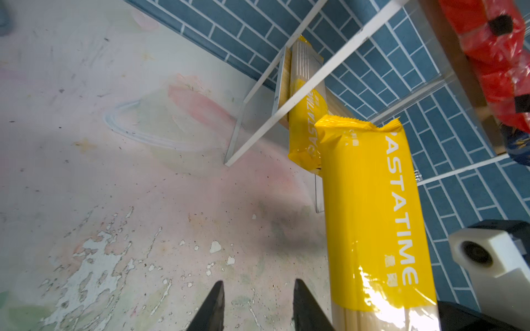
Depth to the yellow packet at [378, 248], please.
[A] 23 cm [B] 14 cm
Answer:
B
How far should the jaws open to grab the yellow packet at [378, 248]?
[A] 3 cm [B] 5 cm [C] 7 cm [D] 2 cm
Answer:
C
